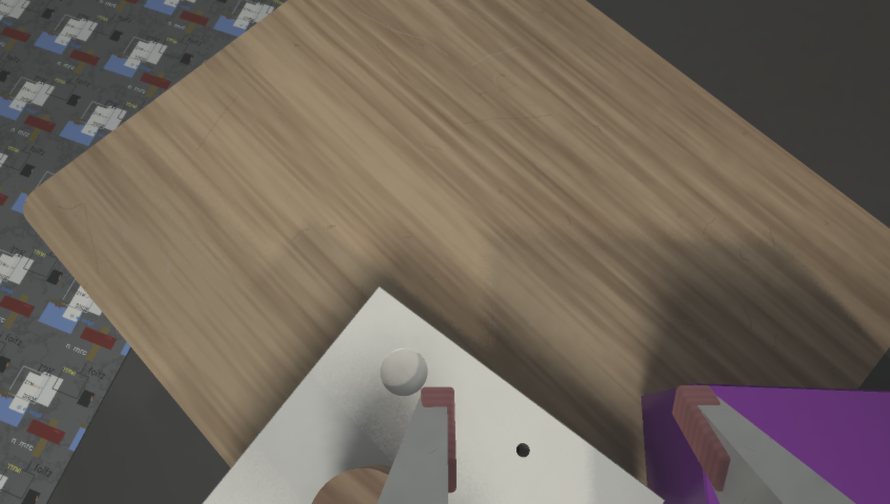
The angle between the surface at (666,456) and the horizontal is 90°.
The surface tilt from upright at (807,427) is 90°.
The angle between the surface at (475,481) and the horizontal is 0°.
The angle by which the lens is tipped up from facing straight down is 18°.
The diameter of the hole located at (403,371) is 0.8 inches.
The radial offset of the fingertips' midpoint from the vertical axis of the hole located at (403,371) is 2.0 inches.
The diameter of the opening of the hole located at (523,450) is 0.2 inches.
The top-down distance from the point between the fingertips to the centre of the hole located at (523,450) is 0.5 inches.
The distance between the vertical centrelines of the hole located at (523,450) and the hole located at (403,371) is 2.4 inches.
